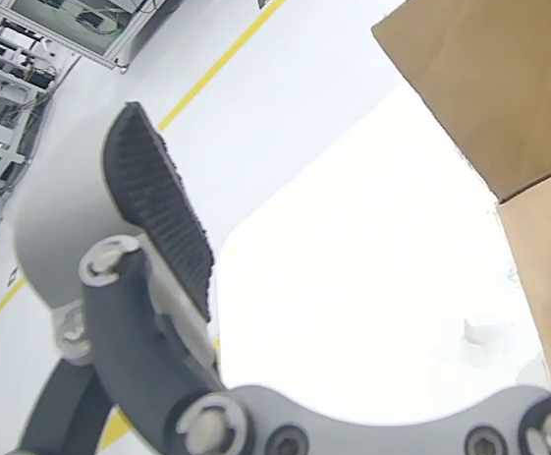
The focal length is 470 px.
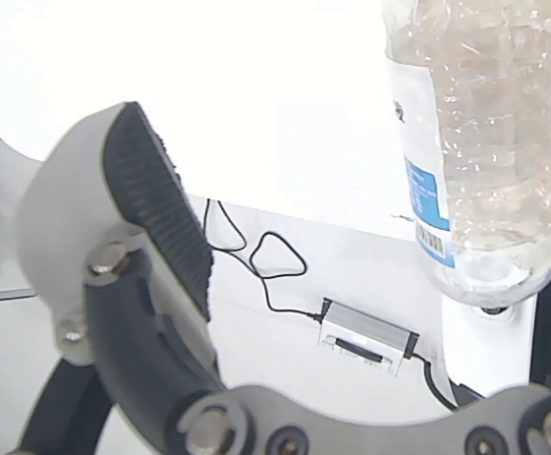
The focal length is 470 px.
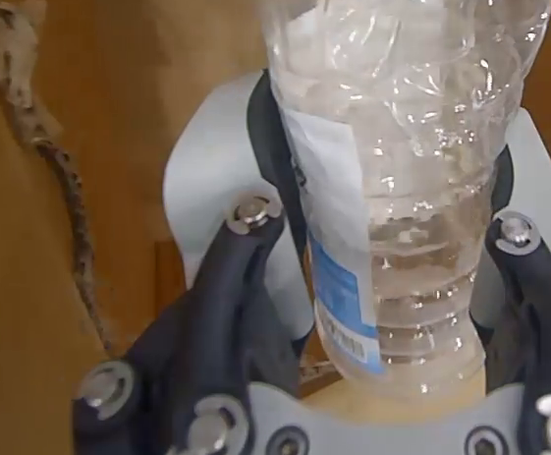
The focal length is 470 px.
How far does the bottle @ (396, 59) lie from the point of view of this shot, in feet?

0.3

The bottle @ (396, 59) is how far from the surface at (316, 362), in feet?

0.7

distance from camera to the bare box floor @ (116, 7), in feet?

0.9

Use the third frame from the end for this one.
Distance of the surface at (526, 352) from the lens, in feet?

1.2

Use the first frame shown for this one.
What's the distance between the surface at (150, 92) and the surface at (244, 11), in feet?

2.8

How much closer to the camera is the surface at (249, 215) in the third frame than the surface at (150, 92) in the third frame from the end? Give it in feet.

9.3

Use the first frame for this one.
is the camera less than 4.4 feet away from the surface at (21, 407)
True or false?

False.

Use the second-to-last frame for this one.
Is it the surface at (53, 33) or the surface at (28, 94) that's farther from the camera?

surface at (28, 94)

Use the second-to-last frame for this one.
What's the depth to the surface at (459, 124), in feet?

0.5

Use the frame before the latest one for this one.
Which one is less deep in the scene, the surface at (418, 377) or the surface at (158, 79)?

surface at (158, 79)

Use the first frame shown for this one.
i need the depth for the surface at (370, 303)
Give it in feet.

1.7

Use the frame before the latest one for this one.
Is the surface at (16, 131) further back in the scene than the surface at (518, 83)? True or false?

True.

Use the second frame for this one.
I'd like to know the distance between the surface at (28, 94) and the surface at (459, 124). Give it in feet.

1.1

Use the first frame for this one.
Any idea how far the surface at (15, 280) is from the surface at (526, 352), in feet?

12.1

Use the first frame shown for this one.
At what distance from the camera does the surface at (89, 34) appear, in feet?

10.9

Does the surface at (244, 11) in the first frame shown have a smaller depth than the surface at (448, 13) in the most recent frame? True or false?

False.

